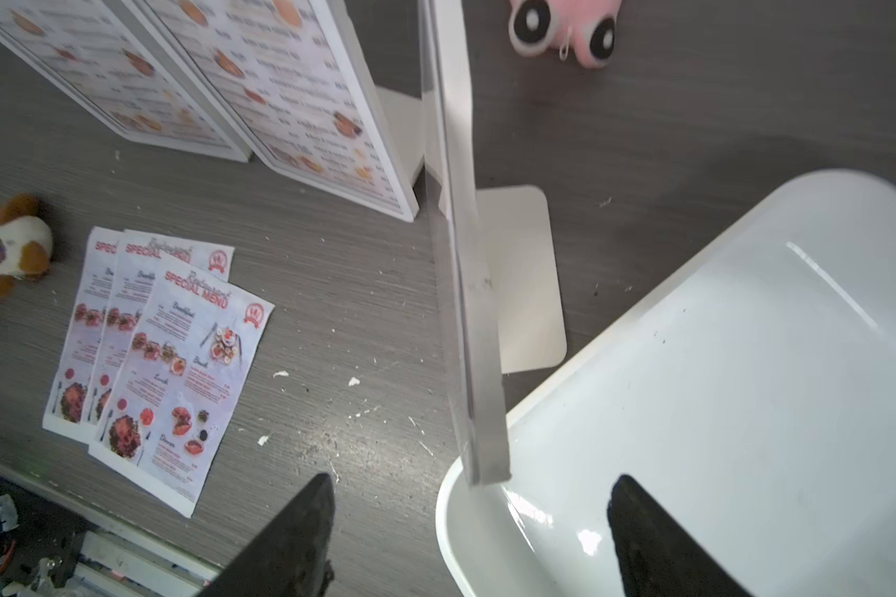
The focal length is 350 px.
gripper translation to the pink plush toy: 6.0 centimetres right / 14.8 centimetres up / 26.2 centimetres forward
